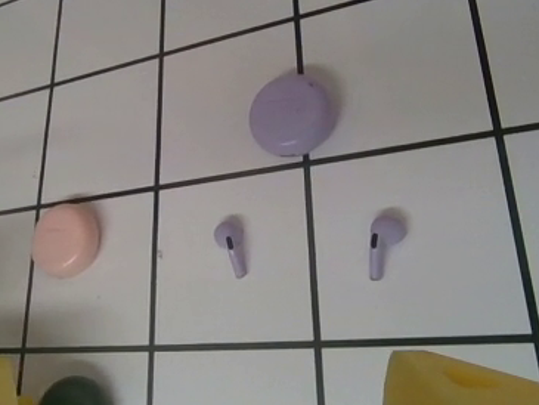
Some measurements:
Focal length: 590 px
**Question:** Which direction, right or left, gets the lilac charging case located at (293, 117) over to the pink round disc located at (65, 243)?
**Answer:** left

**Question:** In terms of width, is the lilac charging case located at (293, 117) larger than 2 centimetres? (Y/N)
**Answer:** Y

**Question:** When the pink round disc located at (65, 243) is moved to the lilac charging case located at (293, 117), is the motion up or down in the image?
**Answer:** up

